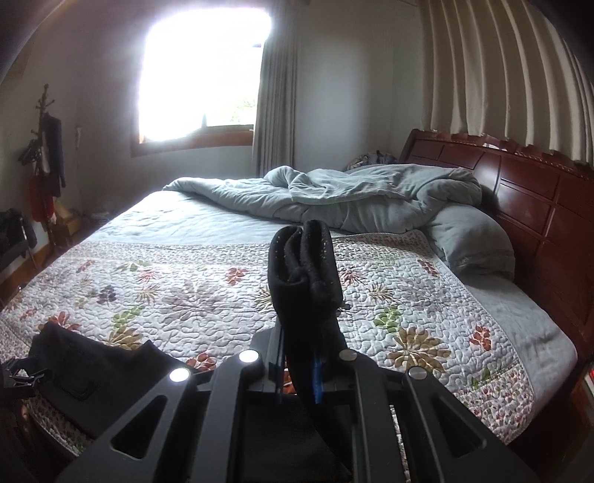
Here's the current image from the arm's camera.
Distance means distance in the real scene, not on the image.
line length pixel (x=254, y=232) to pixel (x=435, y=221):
0.75 meters
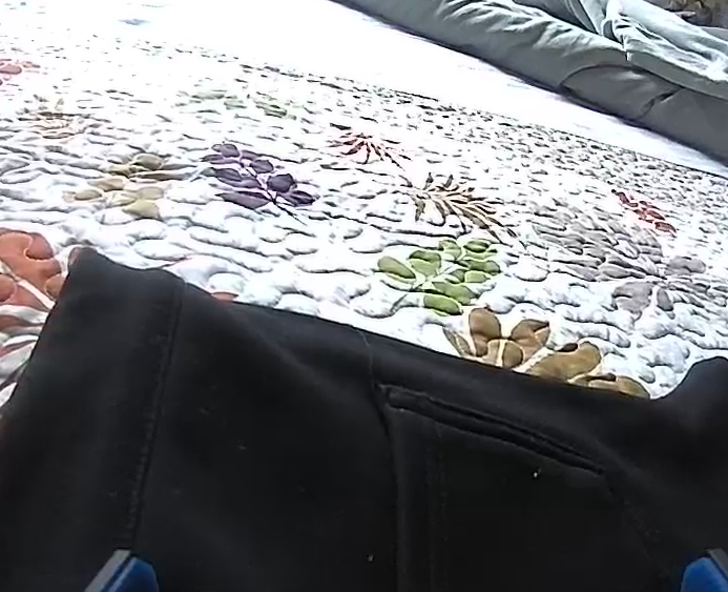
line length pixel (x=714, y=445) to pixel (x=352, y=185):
0.28 meters
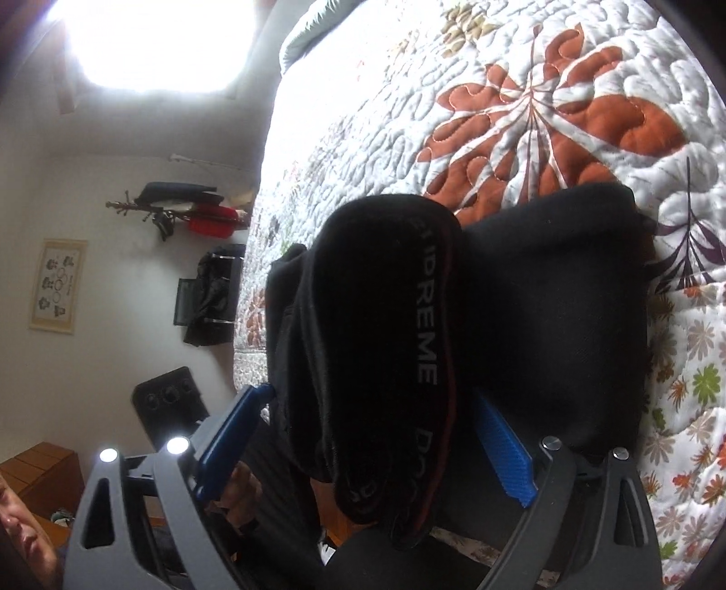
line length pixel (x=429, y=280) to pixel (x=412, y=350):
0.03 meters
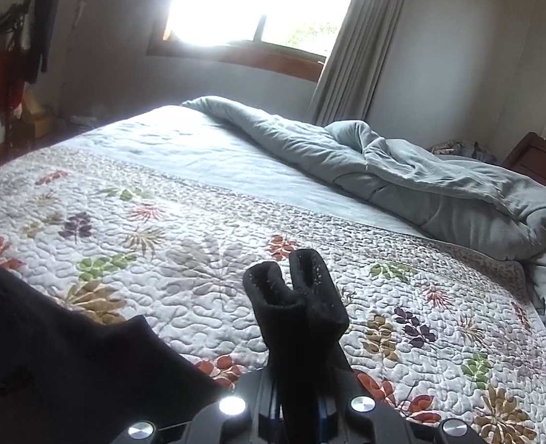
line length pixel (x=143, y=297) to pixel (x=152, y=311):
0.03 meters
